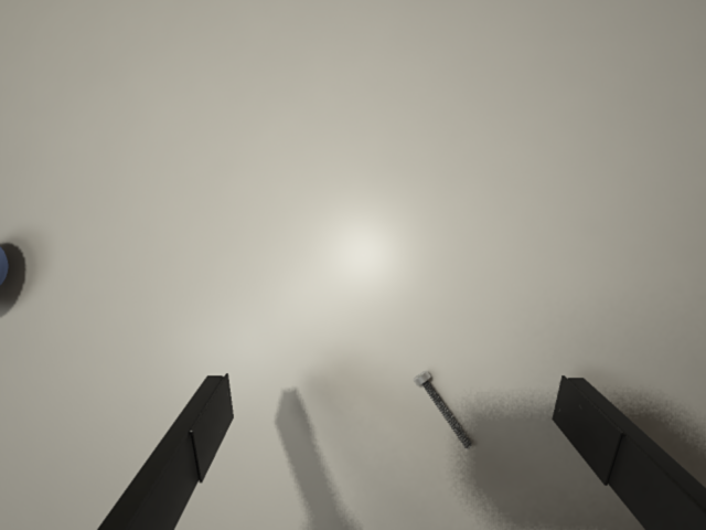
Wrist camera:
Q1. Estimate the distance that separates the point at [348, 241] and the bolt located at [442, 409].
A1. 6.7 centimeters

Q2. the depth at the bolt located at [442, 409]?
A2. 10.1 centimeters

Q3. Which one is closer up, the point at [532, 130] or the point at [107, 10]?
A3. the point at [532, 130]

